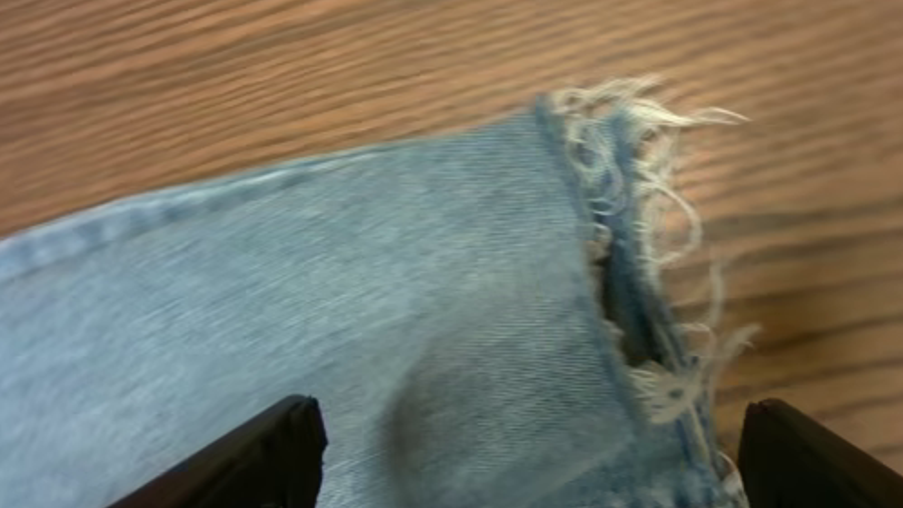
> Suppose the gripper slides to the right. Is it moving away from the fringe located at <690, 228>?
No
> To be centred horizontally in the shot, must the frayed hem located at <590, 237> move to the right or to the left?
Left
